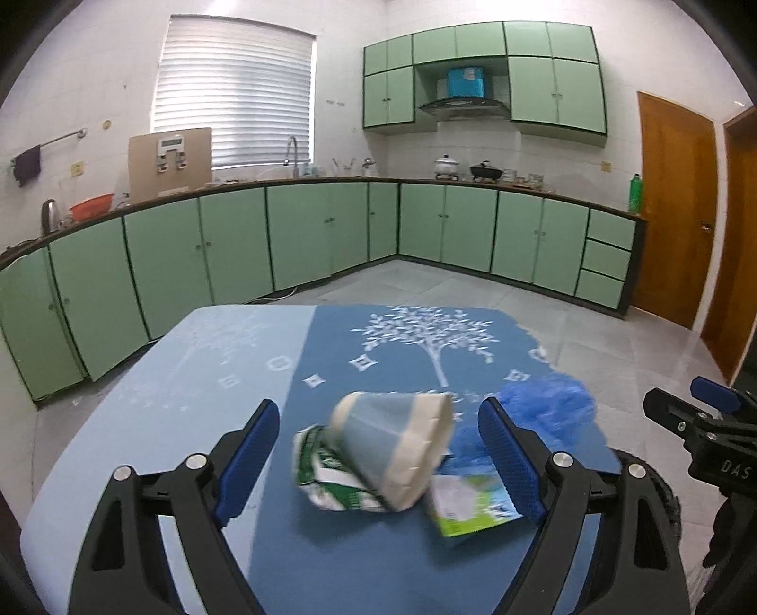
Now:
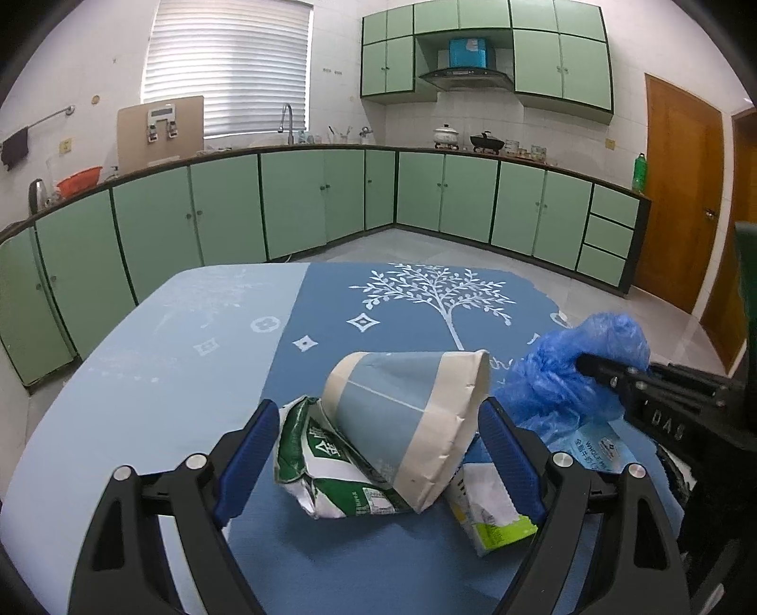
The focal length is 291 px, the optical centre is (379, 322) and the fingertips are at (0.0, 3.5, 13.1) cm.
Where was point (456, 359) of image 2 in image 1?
[425, 399]
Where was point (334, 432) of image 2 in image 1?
[338, 451]
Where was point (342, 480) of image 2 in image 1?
[342, 485]
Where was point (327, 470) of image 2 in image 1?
[331, 477]
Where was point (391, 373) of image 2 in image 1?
[378, 408]
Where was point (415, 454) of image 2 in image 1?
[393, 466]
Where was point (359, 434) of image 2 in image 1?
[355, 453]
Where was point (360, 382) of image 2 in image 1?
[357, 415]
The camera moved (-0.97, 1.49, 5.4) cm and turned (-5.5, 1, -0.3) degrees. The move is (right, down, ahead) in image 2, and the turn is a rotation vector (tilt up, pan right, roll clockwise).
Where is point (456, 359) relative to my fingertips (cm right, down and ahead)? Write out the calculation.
In image 1: (425, 399)
Lens distortion: small
With the camera's turn undone = (425, 399) rotated by (5.5, -1, 0.3) degrees = (419, 370)
Disparity in x = 419 - 456 = -37 px
Pixels from centre = 419 - 379 = 40 px
Depth = (focal length × move right - pixels from centre × move ahead) / disparity = (291 × (-0.97) - 40 × 5.4) / (-37) = (-282.27 - 216) / (-37) = -498.27 / (-37) = 13.5 cm
Right of the camera ≈ 3.7 cm
Down from the camera ≈ 1.8 cm
Offset = (right, down, depth) - fingertips = (3.7, 1.8, 13.5) - (0.0, 3.5, 13.1) = (3.7, -1.7, 0.4) cm
Between the fingers? maybe
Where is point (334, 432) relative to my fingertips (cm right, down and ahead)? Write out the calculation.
In image 1: (338, 451)
Lens distortion: too large to triangulate
Depth by eye ≈ 14.5 cm
Right of the camera ≈ -2.4 cm
Down from the camera ≈ 5.8 cm
Offset = (right, down, depth) - fingertips = (-2.4, 5.8, 14.5) - (0.0, 3.5, 13.1) = (-2.4, 2.3, 1.4) cm
Between the fingers? no
